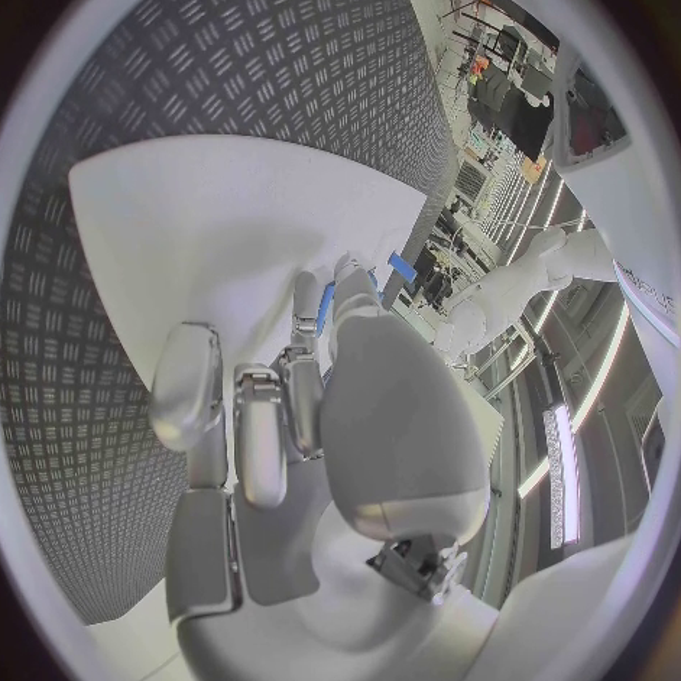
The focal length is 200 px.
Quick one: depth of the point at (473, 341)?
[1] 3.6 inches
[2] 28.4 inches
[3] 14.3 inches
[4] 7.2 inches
3
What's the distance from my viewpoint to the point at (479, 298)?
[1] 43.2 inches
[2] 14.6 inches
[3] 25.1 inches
2
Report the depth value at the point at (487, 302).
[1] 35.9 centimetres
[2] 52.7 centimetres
1
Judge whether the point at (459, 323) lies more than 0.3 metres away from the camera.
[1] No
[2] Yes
2
